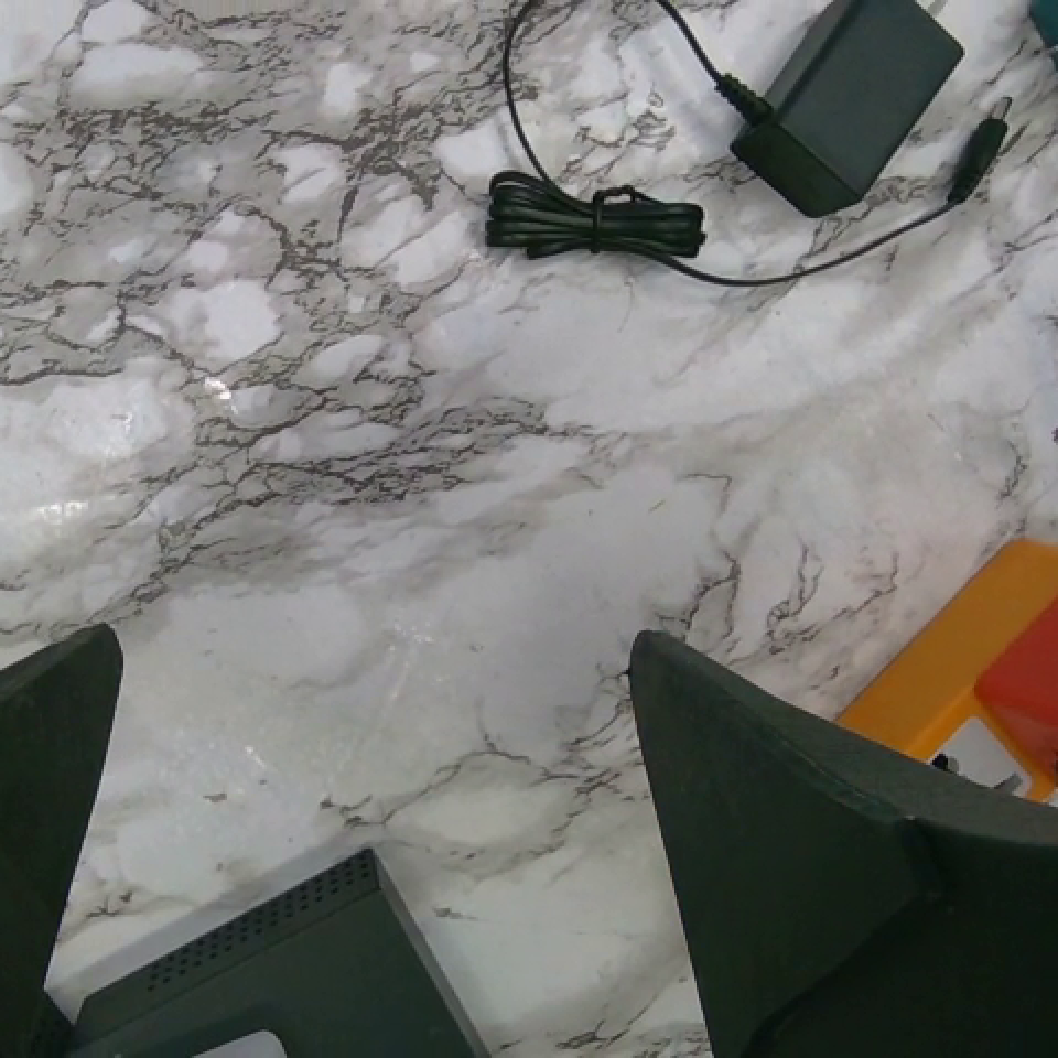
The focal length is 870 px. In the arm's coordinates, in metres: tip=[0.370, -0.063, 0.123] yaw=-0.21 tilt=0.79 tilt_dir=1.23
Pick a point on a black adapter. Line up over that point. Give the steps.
Black adapter: pixel (873, 60)
Going straight down, the gripper lands at: (341, 570)
Error right in the picture ≈ 0.141 m
Error up in the picture ≈ 0.139 m
Picture right, in the arm's axes = (cos(yaw), sin(yaw)) = (cos(-0.21), sin(-0.21)) = (0.978, -0.208)
Picture up, in the arm's axes = (-sin(yaw), cos(yaw)) = (0.208, 0.978)
Move = error right * picture right + error up * picture up = 0.141 * (0.978, -0.208) + 0.139 * (0.208, 0.978) = (0.167, 0.107) m
New position = tip + move = (0.370, -0.063) + (0.167, 0.107) = (0.537, 0.044) m
Length of the move = sqrt(0.167^2 + 0.107^2) = 0.198 m
Already lined up (within 0.02 m)? 0.198 >= 0.02, so no
